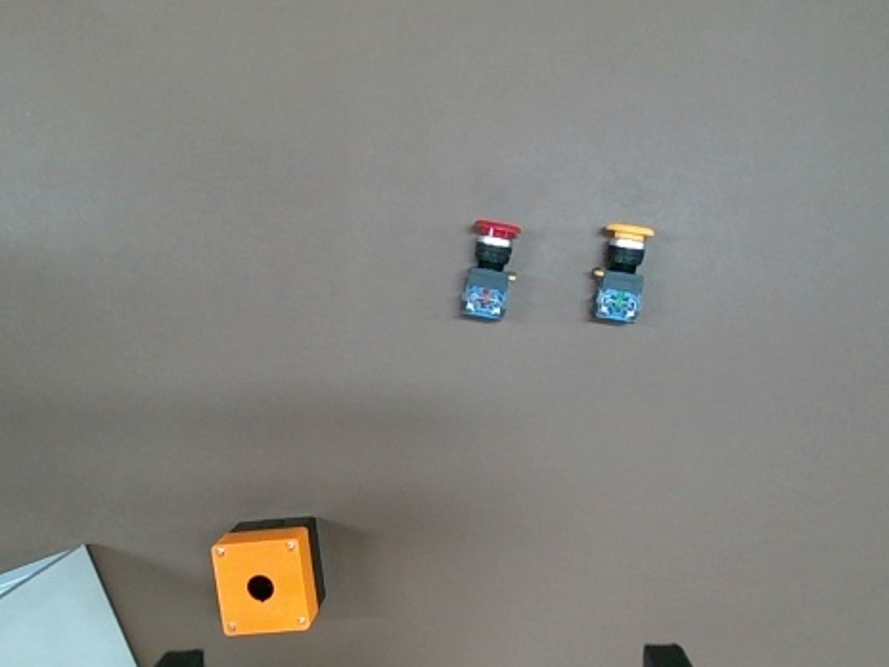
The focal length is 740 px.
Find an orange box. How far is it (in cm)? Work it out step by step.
Pixel: (267, 560)
Endpoints: (216, 582), (321, 571)
Apparent size = sqrt((321 - 216)**2 + (582 - 571)**2) = 106 px
True size ~ 8.4 cm
Distance = focal length * true size / apparent size = 740 * 8.4 / 106 = 58.6 cm
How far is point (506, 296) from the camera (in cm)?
59.9
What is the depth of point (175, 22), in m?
0.600
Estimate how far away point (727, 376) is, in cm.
63.2
